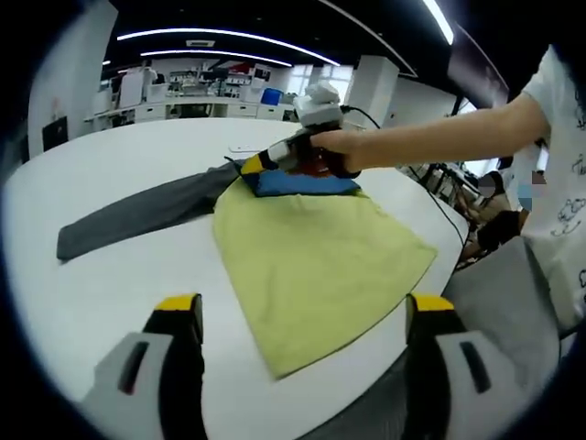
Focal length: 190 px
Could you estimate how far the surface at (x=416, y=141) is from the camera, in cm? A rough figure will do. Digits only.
22
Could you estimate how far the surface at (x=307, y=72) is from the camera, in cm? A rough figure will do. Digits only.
543
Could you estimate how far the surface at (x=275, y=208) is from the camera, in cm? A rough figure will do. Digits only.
33
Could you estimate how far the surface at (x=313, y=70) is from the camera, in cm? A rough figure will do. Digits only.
529
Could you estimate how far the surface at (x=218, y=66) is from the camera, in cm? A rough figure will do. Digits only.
446
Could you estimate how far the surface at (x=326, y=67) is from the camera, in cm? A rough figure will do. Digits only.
496
